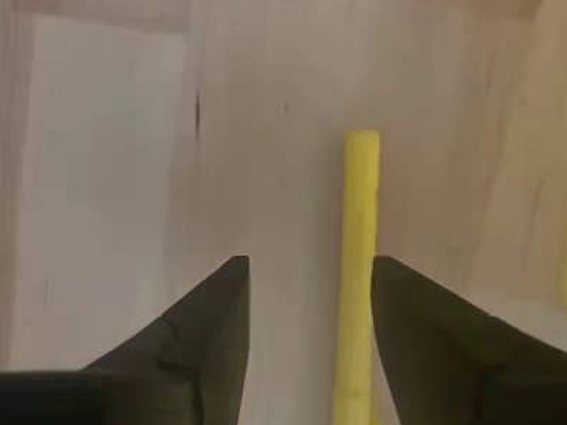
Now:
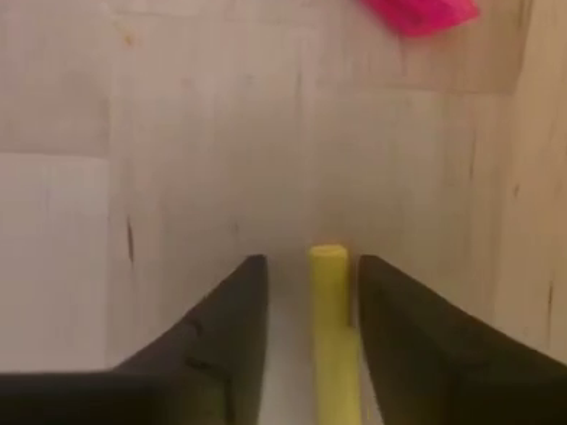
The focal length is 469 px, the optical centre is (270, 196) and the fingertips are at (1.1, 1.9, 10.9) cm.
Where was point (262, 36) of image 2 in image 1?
out of view
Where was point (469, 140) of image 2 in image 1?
[490, 55]
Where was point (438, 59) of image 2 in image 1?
out of view
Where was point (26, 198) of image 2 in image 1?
[111, 65]
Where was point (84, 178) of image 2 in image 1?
[162, 54]
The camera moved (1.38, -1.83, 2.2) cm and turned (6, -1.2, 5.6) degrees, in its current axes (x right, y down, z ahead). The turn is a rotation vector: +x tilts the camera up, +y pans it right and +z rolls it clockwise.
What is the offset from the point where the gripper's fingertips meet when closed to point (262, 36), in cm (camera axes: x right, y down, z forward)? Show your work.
Same point in image 1: out of view, so can't triangulate
Depth ~ 10.5 cm
Right of the camera = (x - centre x) * depth / focal length = (262 - 270) * 10.5 / 469 = -0.2 cm
Down from the camera = (y - centre y) * depth / focal length = (36 - 196) * 10.5 / 469 = -3.6 cm
Offset = (right, down, depth) - fingertips = (-0.2, -3.6, 10.5) - (1.1, 1.9, 10.9) = (-1.3, -5.5, -0.4) cm
Between the fingers? no
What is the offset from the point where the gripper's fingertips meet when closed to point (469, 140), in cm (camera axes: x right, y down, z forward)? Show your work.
Same point in image 1: (490, 55)
Lens distortion: small
With the camera's turn undone = (490, 55) rotated by (-6, 1.2, -5.6) degrees = (484, 85)
Disparity in y = 85 - 140 = -55 px
Pixels from centre = 85 - 196 = -111 px
Depth = (focal length * move down - pixels from centre * move ahead) / disparity = (469 * (-1.83) - (-111) * 2.2) / (-55) = (-858.27 - (-244.2)) / (-55) = -614.07 / (-55) = 11.2 cm
Right of the camera = (x - centre x) * depth / focal length = (469 - 270) * 11.2 / 469 = 4.8 cm
Down from the camera = (y - centre y) * depth / focal length = (140 - 196) * 11.2 / 469 = -1.3 cm
Offset = (right, down, depth) - fingertips = (4.8, -1.3, 11.2) - (1.1, 1.9, 10.9) = (3.7, -3.2, 0.3) cm
Between the fingers? no
